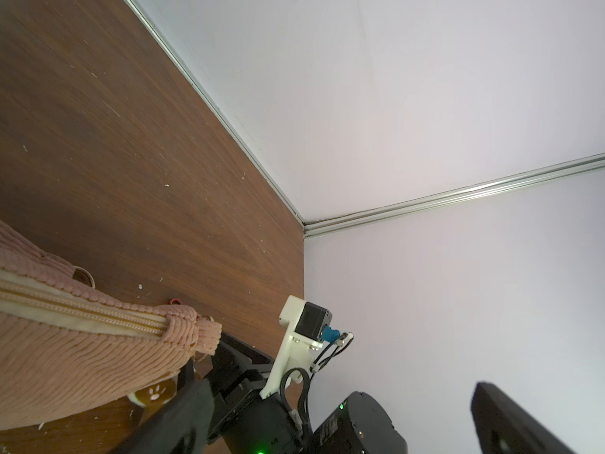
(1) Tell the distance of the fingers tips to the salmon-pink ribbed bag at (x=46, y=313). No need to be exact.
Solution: 16 centimeters
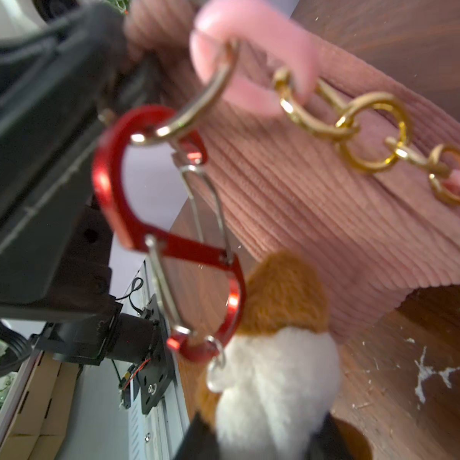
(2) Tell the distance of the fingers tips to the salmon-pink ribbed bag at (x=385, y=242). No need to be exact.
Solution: 7 centimeters
